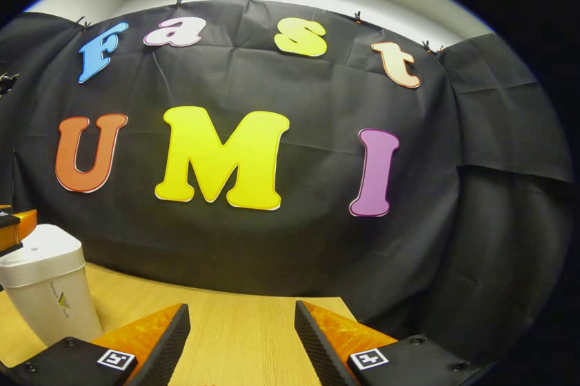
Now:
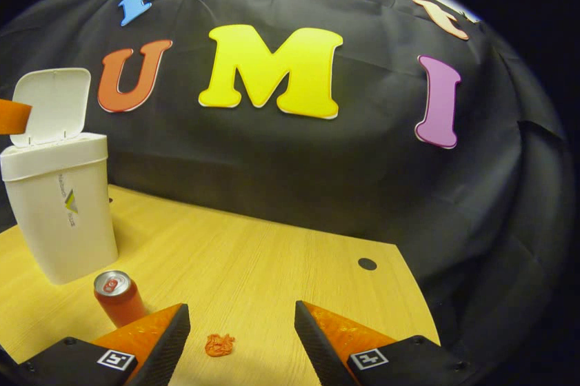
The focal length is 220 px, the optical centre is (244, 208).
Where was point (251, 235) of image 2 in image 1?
[213, 308]
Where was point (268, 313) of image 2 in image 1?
[241, 372]
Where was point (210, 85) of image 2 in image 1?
[165, 178]
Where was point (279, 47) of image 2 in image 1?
[229, 137]
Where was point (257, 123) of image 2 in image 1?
[209, 216]
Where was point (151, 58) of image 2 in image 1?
[107, 135]
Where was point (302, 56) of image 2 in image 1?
[250, 147]
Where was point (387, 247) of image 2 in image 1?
[333, 300]
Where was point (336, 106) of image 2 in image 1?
[279, 198]
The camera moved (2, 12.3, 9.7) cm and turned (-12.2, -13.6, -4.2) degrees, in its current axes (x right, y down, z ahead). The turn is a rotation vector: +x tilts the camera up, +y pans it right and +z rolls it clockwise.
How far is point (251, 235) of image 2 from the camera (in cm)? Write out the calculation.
Match in image 1: (213, 308)
Lens distortion: too large to triangulate
Estimated depth ~ 55.7 cm
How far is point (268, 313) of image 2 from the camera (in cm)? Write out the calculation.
Match in image 1: (241, 372)
Lens distortion: too large to triangulate
Estimated depth ~ 33.0 cm
